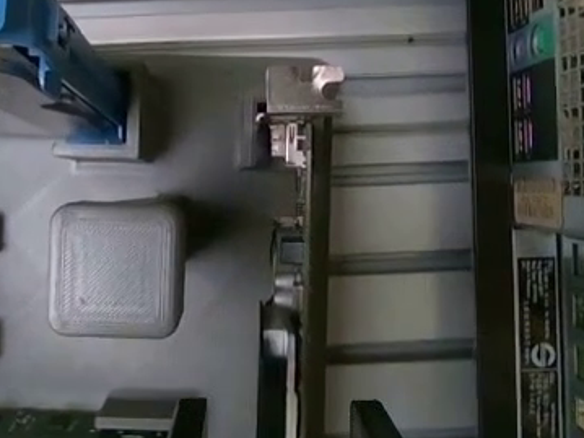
From the camera's viewpoint, is the surface at <285, 116> closer in than the surface at <418, 173>?
a. No b. Yes
b. Yes
Camera-to-surface at <483, 290> range?
a. 27.8 centimetres b. 255.7 centimetres c. 58.2 centimetres d. 122.0 centimetres
a. 27.8 centimetres
Say the depth of the surface at <391, 106>.
a. 28.8 centimetres b. 54.7 centimetres c. 15.2 centimetres
a. 28.8 centimetres
what is distance of the surface at <482, 191> to the camera
a. 6.5 centimetres b. 10.5 centimetres c. 17.0 centimetres d. 27.5 centimetres
d. 27.5 centimetres
Please give distance of the surface at <391, 106> from the surface at <418, 173>.
a. 3.2 centimetres b. 9.9 centimetres c. 5.6 centimetres
a. 3.2 centimetres
What is the Euclidean distance between the surface at <285, 116> and the surface at <259, 39>?
a. 8.9 centimetres b. 18.3 centimetres c. 26.2 centimetres d. 12.7 centimetres
d. 12.7 centimetres
